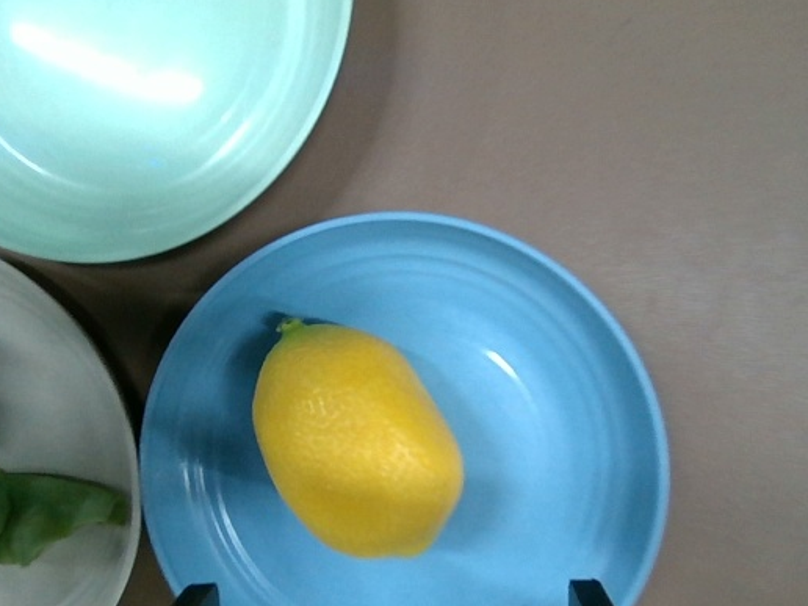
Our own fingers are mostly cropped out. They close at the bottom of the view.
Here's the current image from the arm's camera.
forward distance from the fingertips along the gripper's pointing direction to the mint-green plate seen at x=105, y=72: 84 millimeters.
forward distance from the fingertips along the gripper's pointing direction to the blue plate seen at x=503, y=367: 74 millimeters.
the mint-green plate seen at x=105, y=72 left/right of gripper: Left.
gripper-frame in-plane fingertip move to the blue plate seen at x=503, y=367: 37 millimeters right, 53 millimeters up.
